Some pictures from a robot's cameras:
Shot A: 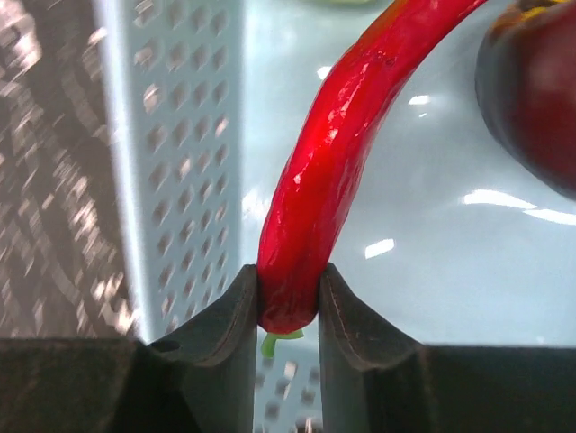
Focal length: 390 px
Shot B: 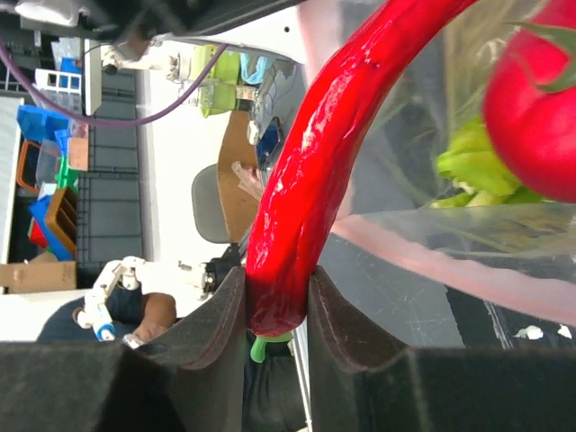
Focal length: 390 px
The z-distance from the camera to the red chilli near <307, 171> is 11.2 centimeters.
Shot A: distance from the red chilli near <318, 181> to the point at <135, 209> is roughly 7.6 centimeters
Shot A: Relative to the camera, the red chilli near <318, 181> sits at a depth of 11.1 centimeters.
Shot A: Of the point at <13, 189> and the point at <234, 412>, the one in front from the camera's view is the point at <234, 412>.
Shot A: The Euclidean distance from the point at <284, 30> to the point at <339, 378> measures 16.1 centimeters.
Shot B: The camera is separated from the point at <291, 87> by 85.8 centimeters.
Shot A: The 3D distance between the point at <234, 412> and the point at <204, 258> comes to 12.8 centimeters.
